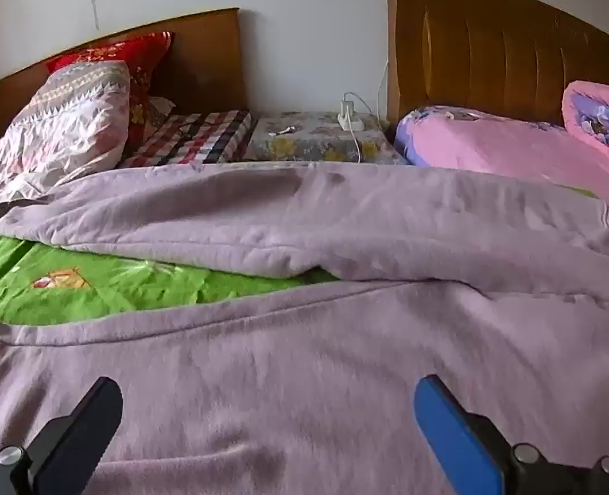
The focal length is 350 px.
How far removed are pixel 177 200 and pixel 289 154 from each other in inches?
35.49

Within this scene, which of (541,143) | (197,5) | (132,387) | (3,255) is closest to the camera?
(132,387)

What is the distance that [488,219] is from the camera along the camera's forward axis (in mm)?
364

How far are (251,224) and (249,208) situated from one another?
0.04 metres

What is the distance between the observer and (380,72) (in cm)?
144.5

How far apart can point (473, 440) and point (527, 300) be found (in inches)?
9.75

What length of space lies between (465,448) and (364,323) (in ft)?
0.59

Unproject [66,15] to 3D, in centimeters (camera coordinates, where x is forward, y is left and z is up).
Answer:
(116.7, 109.8, 118.2)

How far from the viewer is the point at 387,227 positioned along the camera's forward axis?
0.34 meters

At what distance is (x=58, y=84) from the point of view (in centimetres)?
105.9

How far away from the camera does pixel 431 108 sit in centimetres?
123.5

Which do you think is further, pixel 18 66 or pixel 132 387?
pixel 18 66

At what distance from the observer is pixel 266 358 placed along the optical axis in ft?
0.73

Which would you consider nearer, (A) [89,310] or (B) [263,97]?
(A) [89,310]

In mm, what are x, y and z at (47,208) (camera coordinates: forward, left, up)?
(392, 345, 62)

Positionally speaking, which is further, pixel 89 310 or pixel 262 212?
pixel 262 212

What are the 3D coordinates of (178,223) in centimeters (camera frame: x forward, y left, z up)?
(34.8, 12.8, 2.6)

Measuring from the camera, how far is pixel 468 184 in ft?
1.42

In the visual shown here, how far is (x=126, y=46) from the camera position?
118.4cm

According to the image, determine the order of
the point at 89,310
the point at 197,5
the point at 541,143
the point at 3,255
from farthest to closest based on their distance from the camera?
the point at 197,5 > the point at 541,143 > the point at 3,255 > the point at 89,310

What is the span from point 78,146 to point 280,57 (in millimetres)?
927

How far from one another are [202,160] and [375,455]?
1.02 m

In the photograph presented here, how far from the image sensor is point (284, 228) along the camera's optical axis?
0.33 m
